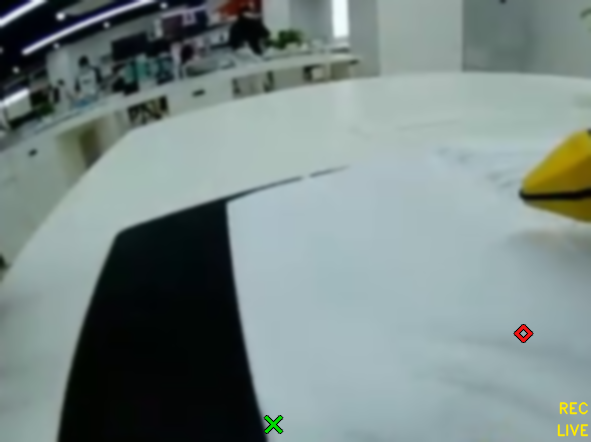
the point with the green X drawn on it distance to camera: 0.132 meters
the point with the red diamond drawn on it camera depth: 0.138 meters
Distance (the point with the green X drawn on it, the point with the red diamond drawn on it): 0.112 meters
